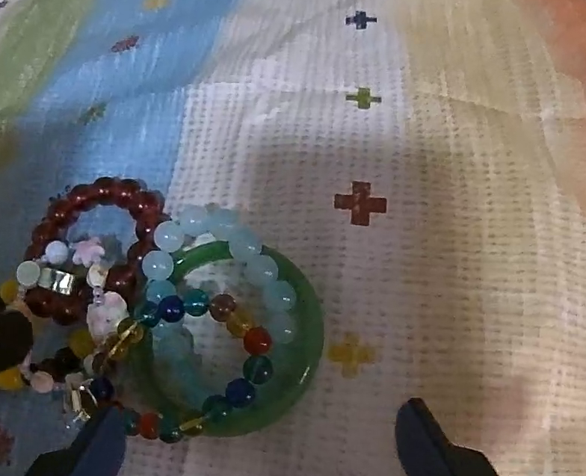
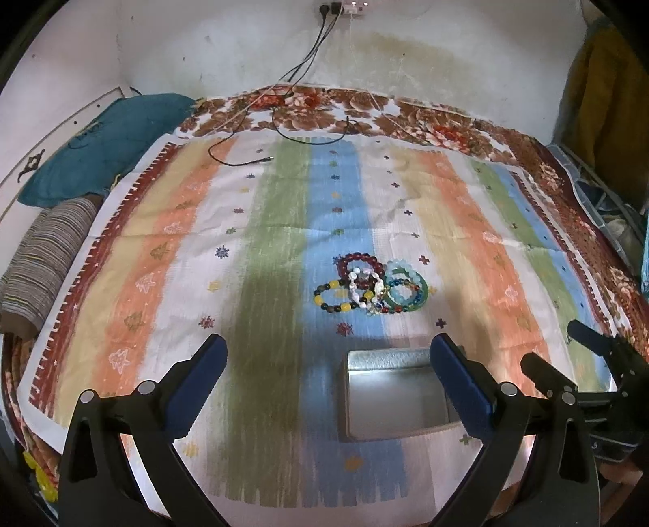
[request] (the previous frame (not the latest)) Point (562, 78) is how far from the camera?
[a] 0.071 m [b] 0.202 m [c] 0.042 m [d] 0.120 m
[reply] [b] 0.202 m
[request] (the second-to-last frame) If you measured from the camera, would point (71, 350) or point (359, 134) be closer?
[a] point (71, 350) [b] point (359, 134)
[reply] [a] point (71, 350)
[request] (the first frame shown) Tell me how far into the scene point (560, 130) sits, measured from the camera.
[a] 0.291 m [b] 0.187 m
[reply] [b] 0.187 m
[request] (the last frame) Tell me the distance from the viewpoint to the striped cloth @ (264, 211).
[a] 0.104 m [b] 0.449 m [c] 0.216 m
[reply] [b] 0.449 m
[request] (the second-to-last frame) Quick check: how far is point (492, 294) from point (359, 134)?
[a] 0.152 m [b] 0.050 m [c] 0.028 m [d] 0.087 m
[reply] [d] 0.087 m
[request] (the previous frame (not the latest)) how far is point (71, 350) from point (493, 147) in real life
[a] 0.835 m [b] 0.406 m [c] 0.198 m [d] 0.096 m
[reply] [c] 0.198 m
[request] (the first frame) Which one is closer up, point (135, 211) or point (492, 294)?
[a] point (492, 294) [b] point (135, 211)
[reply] [a] point (492, 294)
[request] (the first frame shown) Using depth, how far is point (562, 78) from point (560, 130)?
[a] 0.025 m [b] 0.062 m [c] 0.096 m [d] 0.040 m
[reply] [d] 0.040 m
